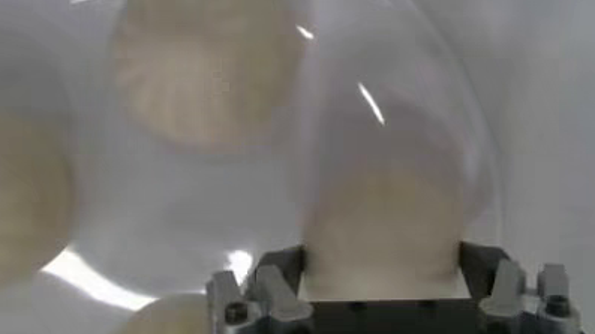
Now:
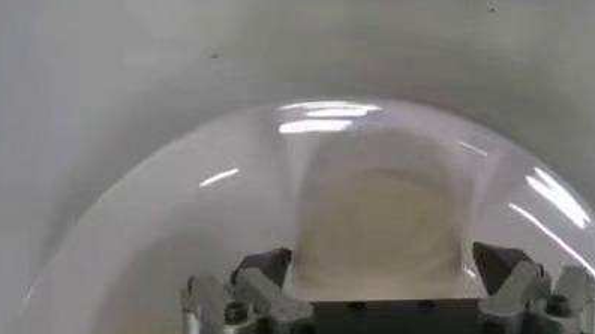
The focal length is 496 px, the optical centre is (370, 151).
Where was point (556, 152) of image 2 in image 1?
out of view
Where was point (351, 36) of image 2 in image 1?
out of view
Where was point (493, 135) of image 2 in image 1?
out of view
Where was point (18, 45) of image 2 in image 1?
out of view
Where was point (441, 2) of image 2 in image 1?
out of view
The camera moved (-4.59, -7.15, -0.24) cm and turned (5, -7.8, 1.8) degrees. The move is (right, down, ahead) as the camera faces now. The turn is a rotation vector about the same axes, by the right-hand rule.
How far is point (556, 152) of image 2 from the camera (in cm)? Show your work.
Same point in image 1: out of view, so can't triangulate
Estimated depth ≈ 26.6 cm
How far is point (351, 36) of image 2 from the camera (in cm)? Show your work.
Same point in image 1: out of view, so can't triangulate
Estimated depth ≈ 27.1 cm
